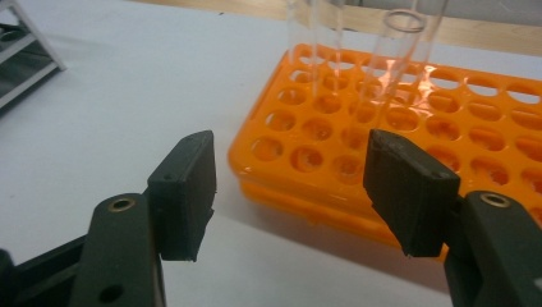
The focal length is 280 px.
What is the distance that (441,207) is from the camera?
0.07 meters

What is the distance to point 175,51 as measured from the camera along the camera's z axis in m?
0.30

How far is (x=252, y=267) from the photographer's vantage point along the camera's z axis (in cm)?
16.2

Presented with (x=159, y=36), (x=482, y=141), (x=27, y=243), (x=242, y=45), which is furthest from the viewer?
(x=159, y=36)

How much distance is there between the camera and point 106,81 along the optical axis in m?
0.28

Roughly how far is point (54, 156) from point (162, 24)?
0.662ft

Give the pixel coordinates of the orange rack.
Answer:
[422,140]

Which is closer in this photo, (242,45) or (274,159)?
(274,159)

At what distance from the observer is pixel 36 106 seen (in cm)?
25.7

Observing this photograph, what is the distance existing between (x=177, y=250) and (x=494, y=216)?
0.08 meters

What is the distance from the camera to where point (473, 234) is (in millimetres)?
64

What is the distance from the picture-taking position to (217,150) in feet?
0.71

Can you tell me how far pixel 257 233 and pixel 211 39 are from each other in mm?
233

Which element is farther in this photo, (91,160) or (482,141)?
(91,160)

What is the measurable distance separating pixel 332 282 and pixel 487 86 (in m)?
0.16

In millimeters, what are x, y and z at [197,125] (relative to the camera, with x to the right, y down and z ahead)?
(-60, -24, 232)

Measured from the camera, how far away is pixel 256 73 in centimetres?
26.9

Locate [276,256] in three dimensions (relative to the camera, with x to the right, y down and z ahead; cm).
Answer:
(0.4, 6.1, 16.5)
